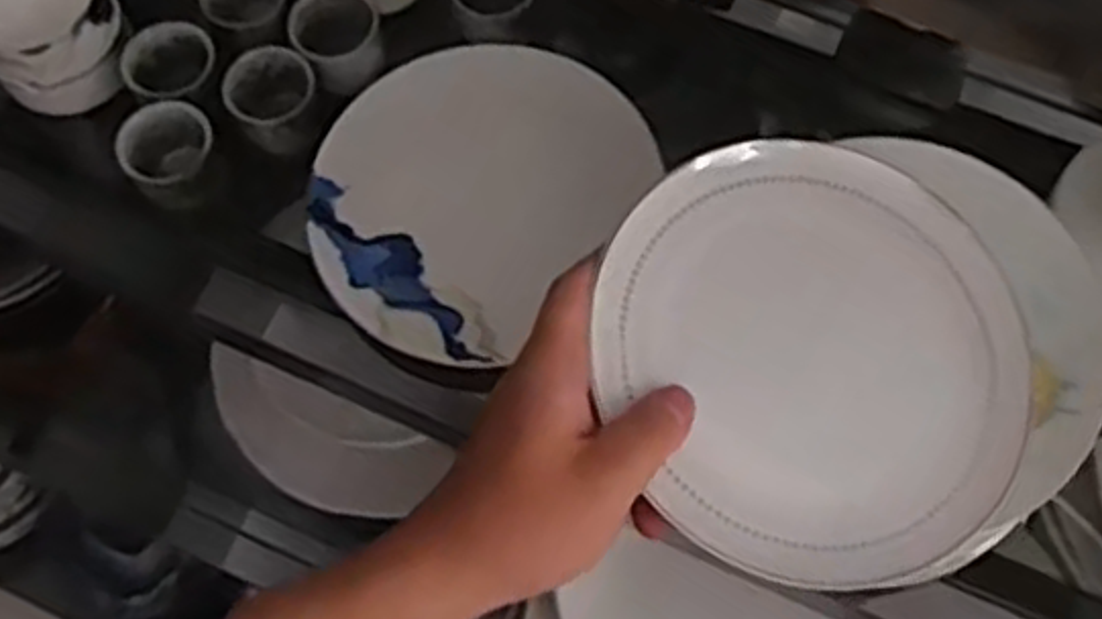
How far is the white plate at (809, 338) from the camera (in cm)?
50.1
